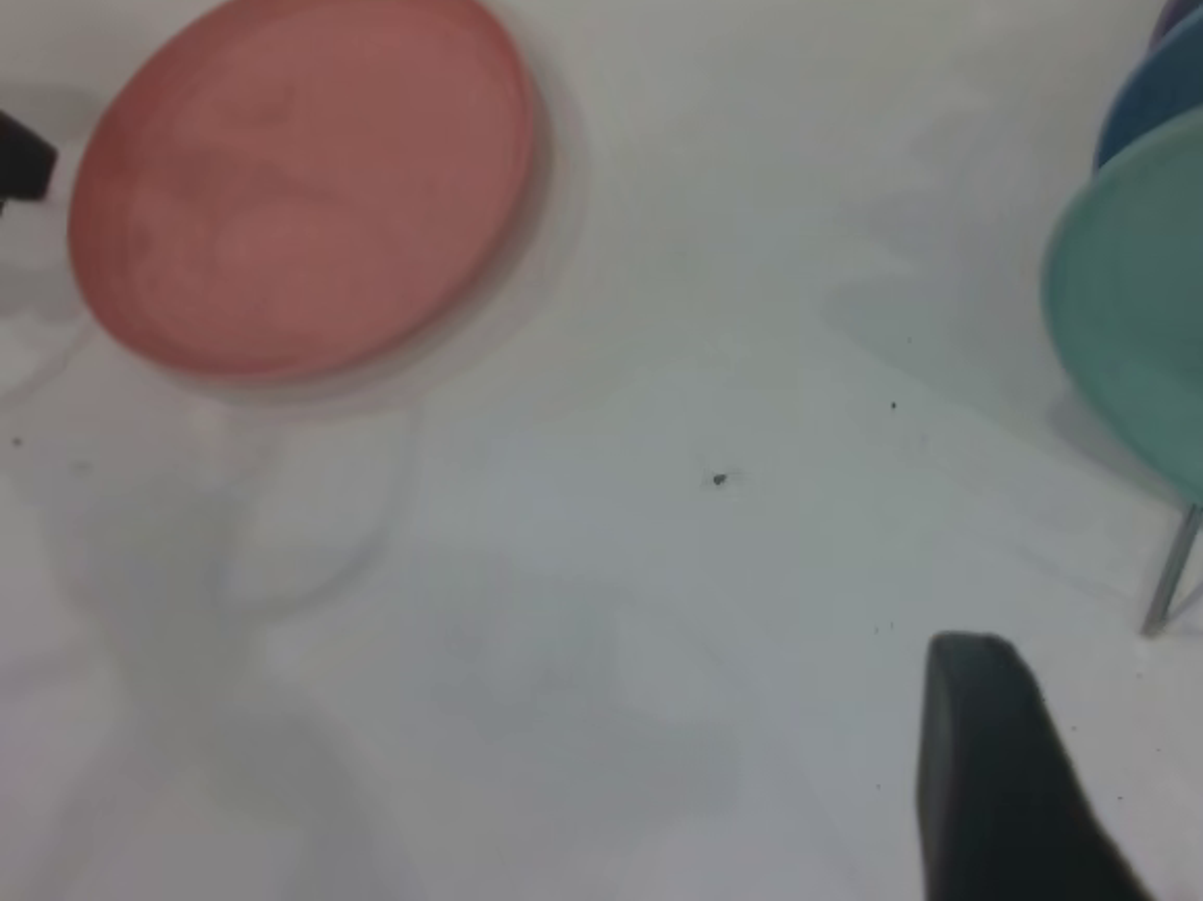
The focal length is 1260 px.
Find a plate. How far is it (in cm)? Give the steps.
Pixel: (302, 161)
Opposite edges: (100, 323), (506, 33)
Size in the image = √((506 − 100)² + (323 − 33)²) = 499 px
Physical size ≈ 19.7 cm
Depth = focal length × physical size ÷ size in the image = 1260 × 19.7 ÷ 499 = 49.7 cm
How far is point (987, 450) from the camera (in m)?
0.417
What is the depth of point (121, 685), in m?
0.451
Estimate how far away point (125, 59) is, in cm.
58.2
